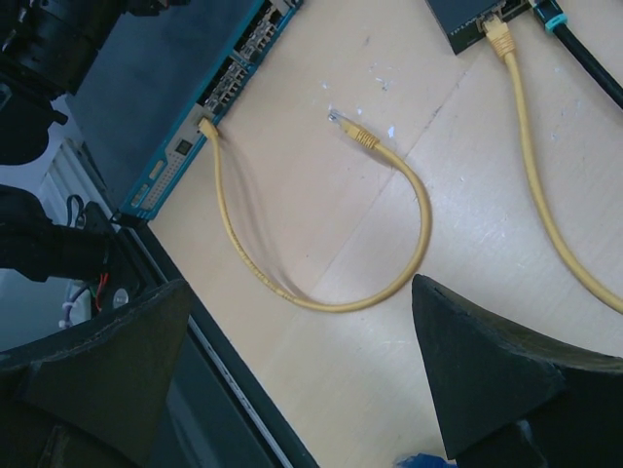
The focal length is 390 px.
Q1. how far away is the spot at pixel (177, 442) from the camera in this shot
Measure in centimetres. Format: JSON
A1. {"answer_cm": 36.0}

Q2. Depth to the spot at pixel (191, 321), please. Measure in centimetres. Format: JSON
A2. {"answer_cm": 38.6}

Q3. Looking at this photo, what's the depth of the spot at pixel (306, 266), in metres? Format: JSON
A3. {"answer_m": 0.321}

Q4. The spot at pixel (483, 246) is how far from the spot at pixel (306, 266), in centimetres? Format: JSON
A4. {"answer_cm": 13.8}

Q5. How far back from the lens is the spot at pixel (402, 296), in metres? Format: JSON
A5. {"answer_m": 0.270}

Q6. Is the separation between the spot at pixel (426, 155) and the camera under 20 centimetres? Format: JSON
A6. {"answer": false}

